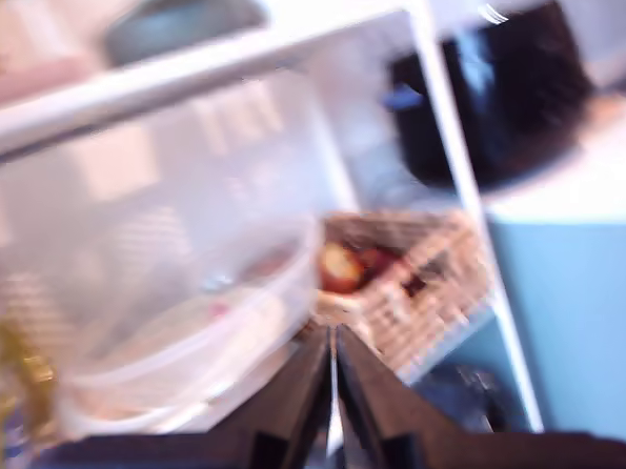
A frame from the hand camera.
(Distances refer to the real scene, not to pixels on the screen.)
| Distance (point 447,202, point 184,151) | 40.6 cm |
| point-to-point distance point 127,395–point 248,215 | 41.3 cm |
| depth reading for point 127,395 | 40.7 cm |
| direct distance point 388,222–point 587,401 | 35.6 cm |
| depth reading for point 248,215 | 78.0 cm |
